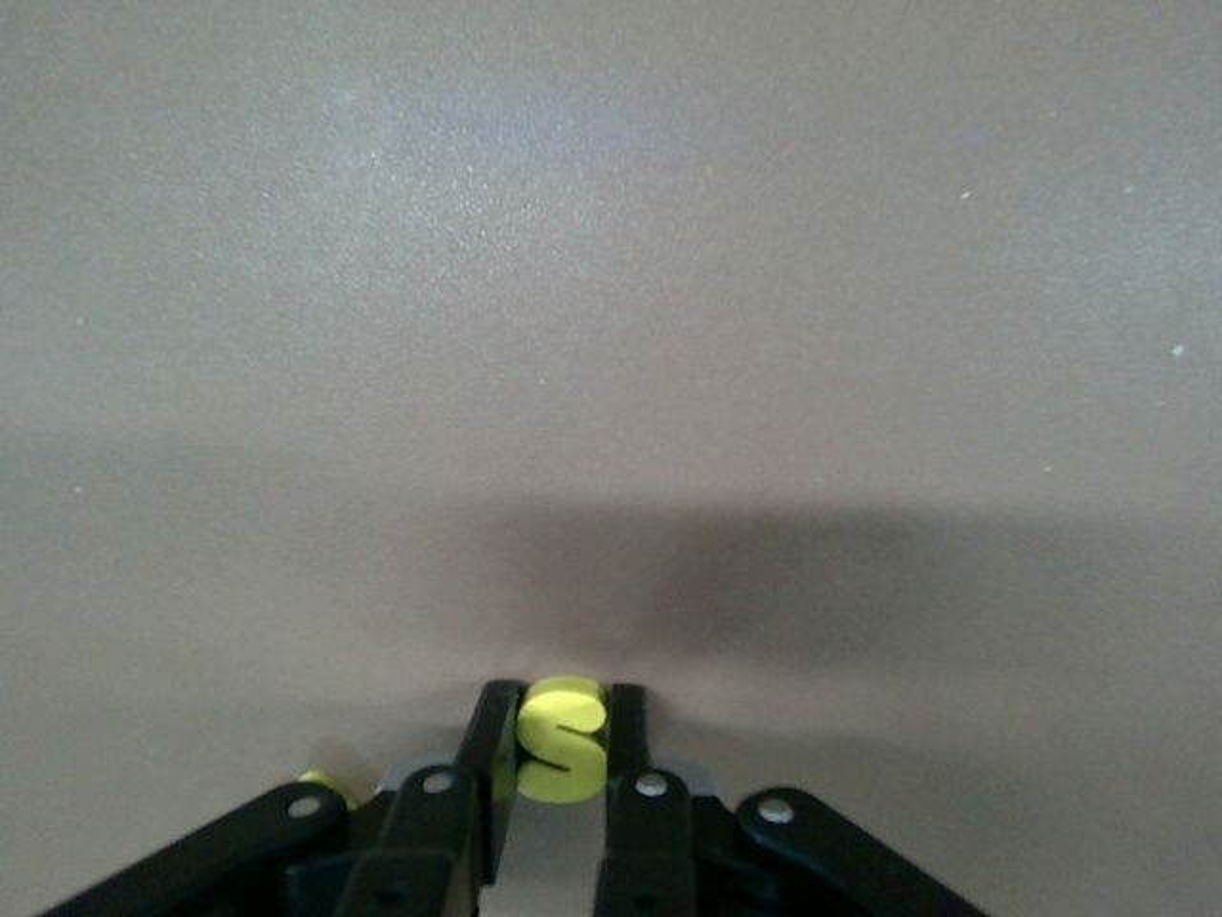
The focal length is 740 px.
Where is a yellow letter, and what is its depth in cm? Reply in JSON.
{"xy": [562, 715], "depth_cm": 14.9}
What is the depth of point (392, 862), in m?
0.093
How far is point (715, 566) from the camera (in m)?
0.154
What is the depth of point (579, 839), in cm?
16.2
